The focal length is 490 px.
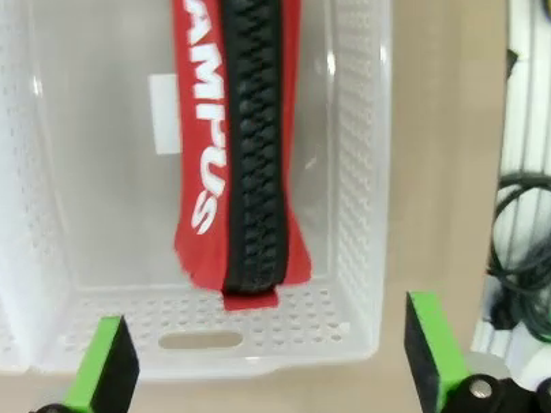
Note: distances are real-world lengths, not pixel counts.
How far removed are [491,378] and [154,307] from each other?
26.0cm

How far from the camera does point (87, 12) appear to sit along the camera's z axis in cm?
26.5

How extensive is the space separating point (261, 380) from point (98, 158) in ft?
0.714

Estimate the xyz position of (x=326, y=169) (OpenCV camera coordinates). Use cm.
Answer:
(3.3, -2.4, 31.8)

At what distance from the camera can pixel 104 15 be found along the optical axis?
0.267 metres

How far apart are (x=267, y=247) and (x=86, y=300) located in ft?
0.568

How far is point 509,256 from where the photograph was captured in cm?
52.5

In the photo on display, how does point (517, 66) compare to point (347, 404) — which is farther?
point (517, 66)

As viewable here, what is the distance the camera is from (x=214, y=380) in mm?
382

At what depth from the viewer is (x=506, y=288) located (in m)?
0.519

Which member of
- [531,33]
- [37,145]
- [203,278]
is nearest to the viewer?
[203,278]

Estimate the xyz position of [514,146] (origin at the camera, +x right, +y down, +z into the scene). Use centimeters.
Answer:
(25.3, -6.0, 47.9)

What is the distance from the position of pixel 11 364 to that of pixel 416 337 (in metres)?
0.255

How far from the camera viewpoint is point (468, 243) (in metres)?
0.357

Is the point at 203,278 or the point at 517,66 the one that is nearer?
the point at 203,278

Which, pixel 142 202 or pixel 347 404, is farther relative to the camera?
pixel 347 404

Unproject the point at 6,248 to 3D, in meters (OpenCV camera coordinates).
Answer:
(-0.151, 0.026, 0.251)

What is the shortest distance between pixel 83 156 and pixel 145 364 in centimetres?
13.7

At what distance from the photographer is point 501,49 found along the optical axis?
30.2 centimetres

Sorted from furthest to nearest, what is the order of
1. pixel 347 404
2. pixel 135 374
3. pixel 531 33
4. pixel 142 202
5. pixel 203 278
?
pixel 531 33, pixel 347 404, pixel 142 202, pixel 203 278, pixel 135 374

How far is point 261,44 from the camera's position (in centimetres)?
18.6

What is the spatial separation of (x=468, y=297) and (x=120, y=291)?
26.8 centimetres

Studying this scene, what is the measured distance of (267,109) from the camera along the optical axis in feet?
0.637
